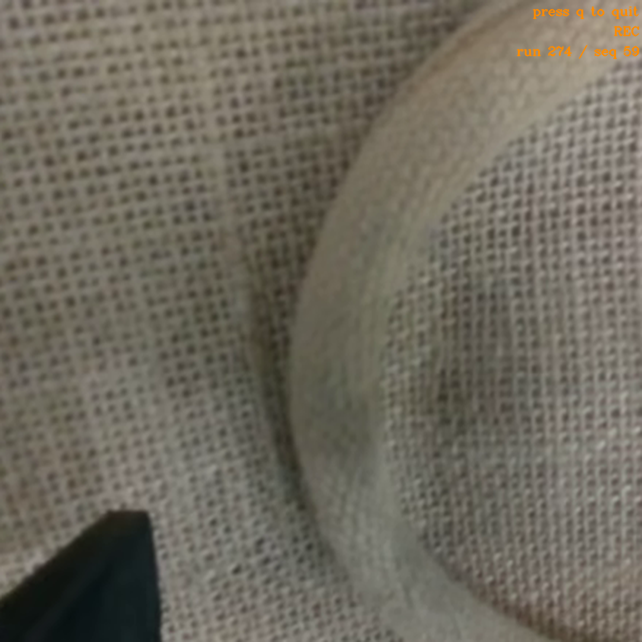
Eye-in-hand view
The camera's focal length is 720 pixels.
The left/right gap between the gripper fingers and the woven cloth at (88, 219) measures 2.2 inches to the left.
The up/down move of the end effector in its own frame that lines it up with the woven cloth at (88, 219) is 1.9 inches up.
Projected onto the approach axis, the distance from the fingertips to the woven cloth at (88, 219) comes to 1.3 inches.
